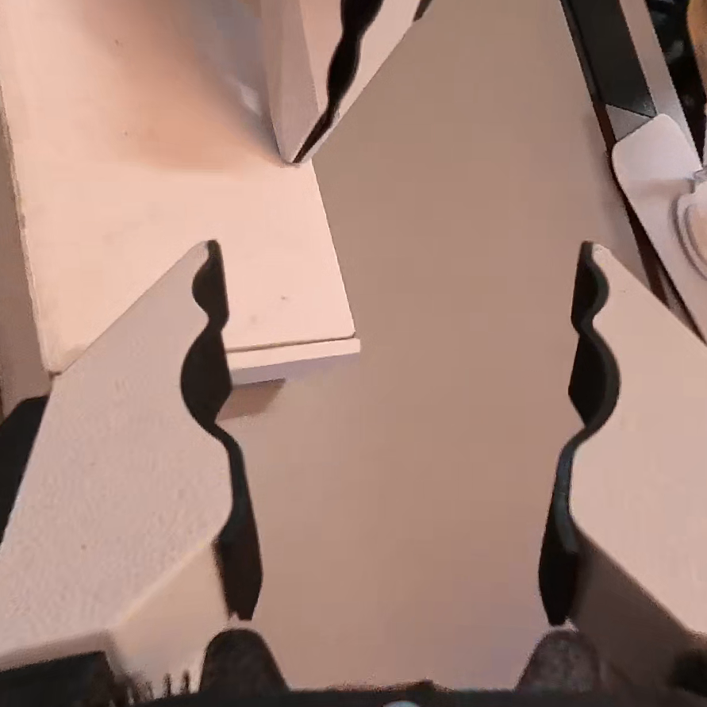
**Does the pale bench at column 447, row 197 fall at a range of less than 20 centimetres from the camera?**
No.

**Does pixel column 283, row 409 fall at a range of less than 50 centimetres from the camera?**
Yes.

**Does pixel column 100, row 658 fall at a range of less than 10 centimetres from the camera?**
Yes.

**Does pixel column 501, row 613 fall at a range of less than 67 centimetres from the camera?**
Yes.

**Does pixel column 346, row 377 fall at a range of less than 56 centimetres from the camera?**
Yes.

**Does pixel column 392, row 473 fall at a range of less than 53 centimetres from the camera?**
Yes.

